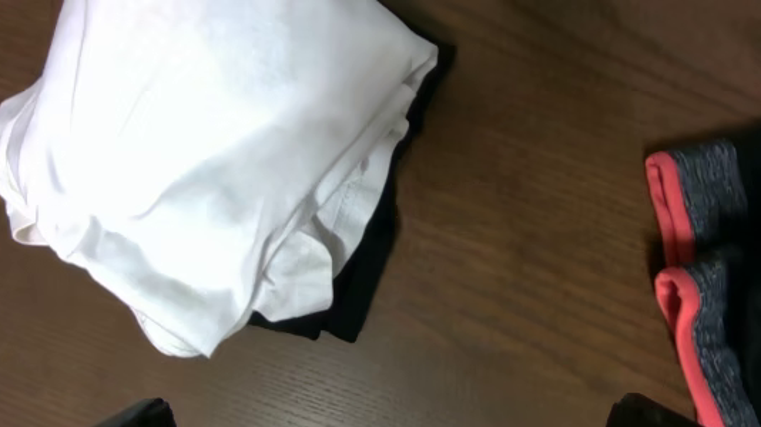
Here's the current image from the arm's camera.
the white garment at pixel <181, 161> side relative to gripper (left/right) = Left.
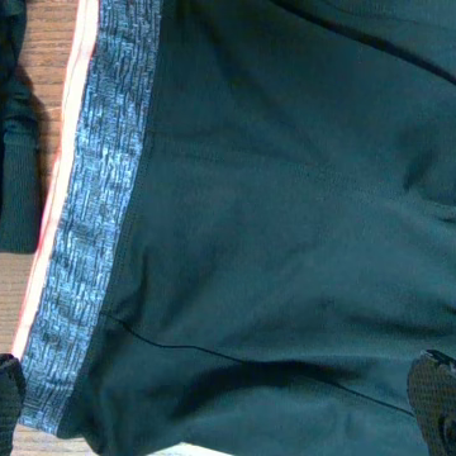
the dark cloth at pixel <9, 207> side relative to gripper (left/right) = Left.
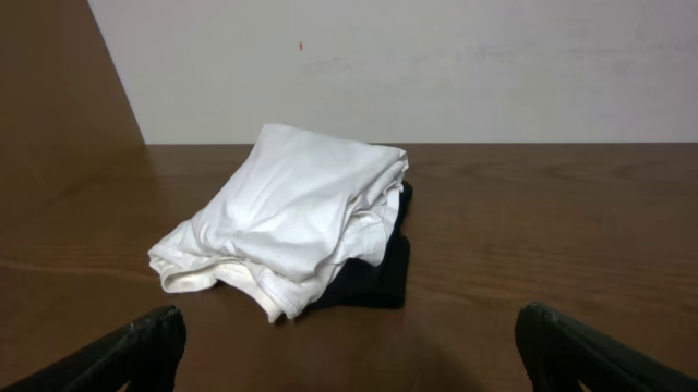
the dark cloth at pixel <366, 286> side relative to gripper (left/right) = Right.
